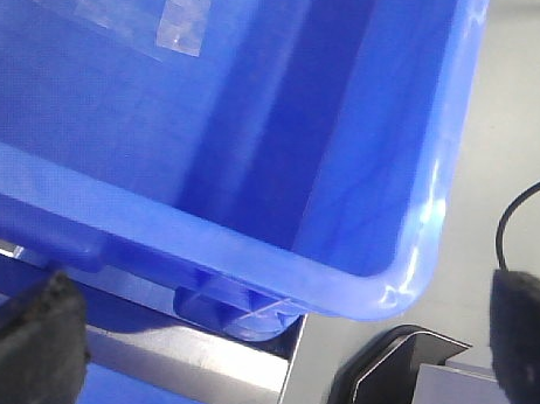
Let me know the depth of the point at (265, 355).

About 33.1 cm from the camera.

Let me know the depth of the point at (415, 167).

About 22.2 cm from the camera.

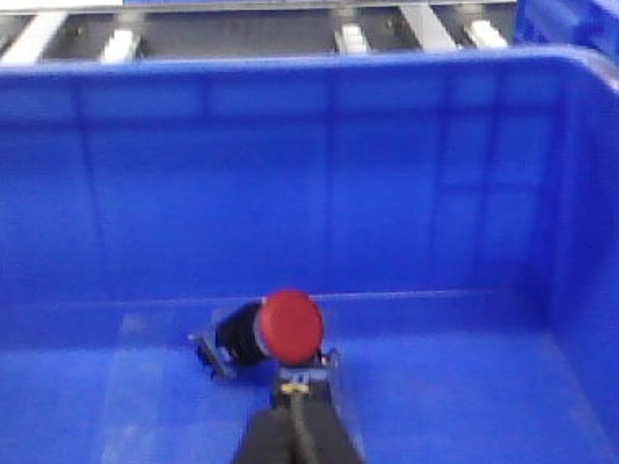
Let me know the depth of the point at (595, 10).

About 55.3 cm from the camera.

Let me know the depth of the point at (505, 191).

About 48.1 cm from the camera.

